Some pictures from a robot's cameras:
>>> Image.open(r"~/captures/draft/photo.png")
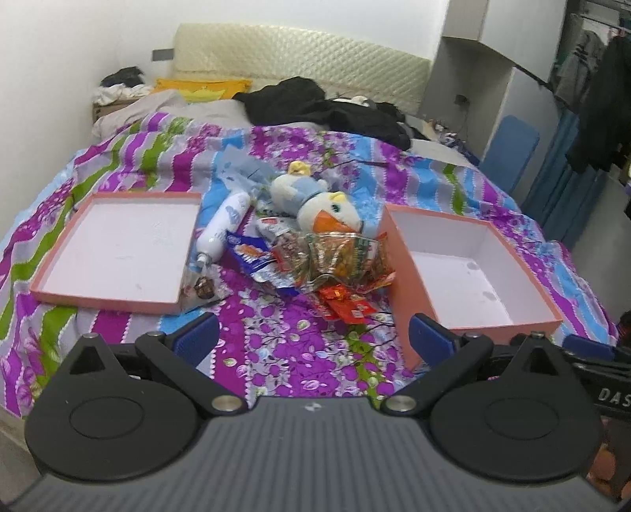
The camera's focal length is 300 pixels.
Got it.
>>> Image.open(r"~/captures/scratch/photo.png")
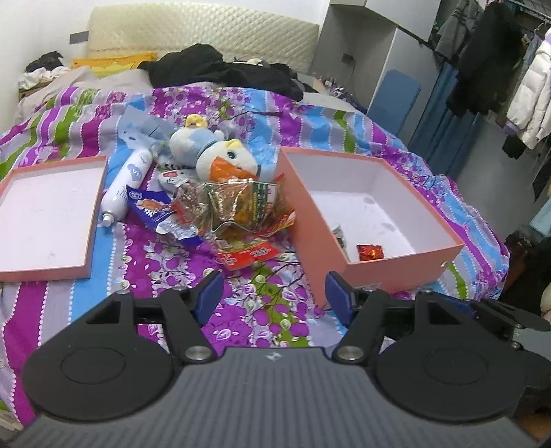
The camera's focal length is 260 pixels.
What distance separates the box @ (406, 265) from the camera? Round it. 15 inches
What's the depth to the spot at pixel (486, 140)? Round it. 66 inches
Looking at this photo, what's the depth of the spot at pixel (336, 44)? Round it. 75 inches
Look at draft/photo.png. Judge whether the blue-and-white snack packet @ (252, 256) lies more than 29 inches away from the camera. no
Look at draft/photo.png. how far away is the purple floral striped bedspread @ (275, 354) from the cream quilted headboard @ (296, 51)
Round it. 78 inches
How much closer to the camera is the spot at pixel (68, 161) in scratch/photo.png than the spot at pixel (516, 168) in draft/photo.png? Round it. 43 inches
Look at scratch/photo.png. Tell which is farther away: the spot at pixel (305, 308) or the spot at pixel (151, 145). the spot at pixel (151, 145)
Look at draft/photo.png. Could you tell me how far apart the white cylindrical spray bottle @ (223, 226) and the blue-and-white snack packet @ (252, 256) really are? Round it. 4 inches
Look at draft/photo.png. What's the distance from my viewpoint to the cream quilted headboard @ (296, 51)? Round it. 67 inches
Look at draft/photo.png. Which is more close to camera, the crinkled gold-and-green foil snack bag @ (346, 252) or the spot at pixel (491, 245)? the crinkled gold-and-green foil snack bag @ (346, 252)
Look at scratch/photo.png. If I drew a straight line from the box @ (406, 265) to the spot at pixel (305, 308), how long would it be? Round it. 7 inches
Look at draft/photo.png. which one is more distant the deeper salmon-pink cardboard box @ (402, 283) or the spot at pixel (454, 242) the spot at pixel (454, 242)
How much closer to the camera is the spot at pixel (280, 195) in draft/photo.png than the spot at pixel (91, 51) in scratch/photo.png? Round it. 24 inches
